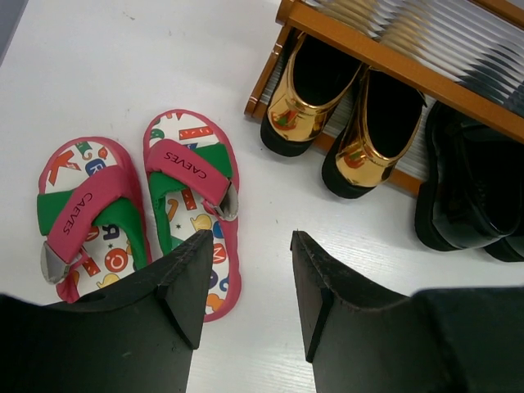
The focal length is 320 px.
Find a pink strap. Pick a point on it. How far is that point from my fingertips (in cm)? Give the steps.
Where the fingertips would meet: at (251, 236), depth ≈ 14.9 cm
Pink strap: at (169, 157), depth ≈ 32.6 cm
Forward = object depth - fingertip depth = 32.6 - 14.9 = 17.7 cm
Right of the fingertips ≈ -9.0 cm
Down from the fingertips ≈ -6.1 cm
Total distance = √(forward² + right² + down²) = √(17.7² + (-9.0)² + (-6.1)²) = 20.8 cm
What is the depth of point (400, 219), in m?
0.451
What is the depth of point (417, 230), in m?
0.419
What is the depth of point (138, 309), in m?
0.066
